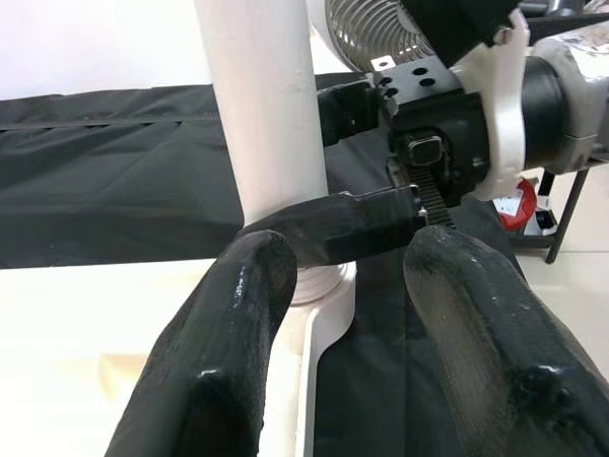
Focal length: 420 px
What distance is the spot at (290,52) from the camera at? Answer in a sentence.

In camera coordinates, the spot at (290,52) has a depth of 0.139 m.

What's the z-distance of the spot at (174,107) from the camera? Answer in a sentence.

From the viewpoint of this photo, the spot at (174,107) is 0.475 m away.

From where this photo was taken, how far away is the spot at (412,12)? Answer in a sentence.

The camera sees the spot at (412,12) at a depth of 0.120 m.

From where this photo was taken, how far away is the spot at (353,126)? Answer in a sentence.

The distance between the camera and the spot at (353,126) comes out to 0.193 m.

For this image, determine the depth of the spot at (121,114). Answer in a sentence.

The spot at (121,114) appears at a camera distance of 0.474 m.

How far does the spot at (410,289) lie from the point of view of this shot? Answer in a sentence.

In camera coordinates, the spot at (410,289) has a depth of 0.100 m.

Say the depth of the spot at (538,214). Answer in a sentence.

In camera coordinates, the spot at (538,214) has a depth of 1.066 m.

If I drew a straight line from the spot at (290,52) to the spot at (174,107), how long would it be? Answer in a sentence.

The vector from the spot at (290,52) to the spot at (174,107) has a length of 0.374 m.

